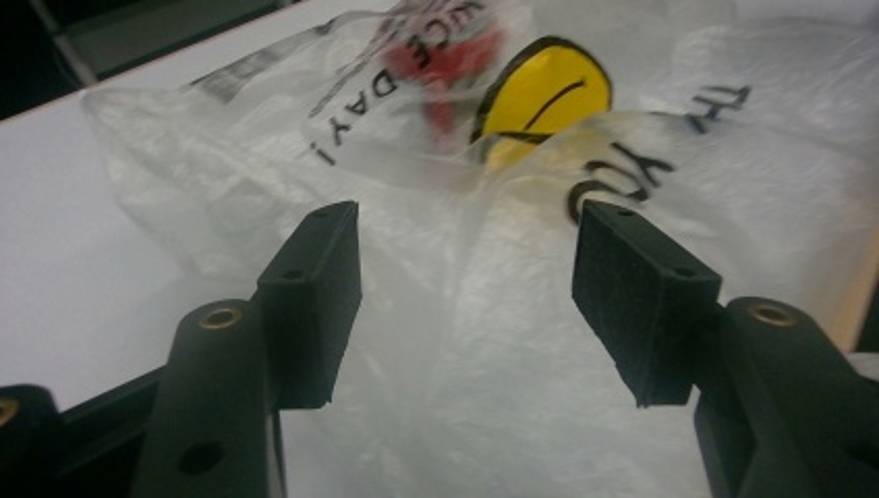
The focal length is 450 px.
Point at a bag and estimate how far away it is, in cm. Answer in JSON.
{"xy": [498, 343], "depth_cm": 18.4}
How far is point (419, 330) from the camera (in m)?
0.193
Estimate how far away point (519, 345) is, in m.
0.182
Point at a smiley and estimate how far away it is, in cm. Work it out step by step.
Pixel: (544, 96)
Endpoints: (476, 129), (595, 62)
Size in the image = √((595 − 476)² + (129 − 62)²) = 137 px
Actual size ≈ 7.5 cm
Distance from the camera = focal length × actual size / size in the image = 450 × 7.5 / 137 = 24.6 cm
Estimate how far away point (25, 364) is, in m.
0.196
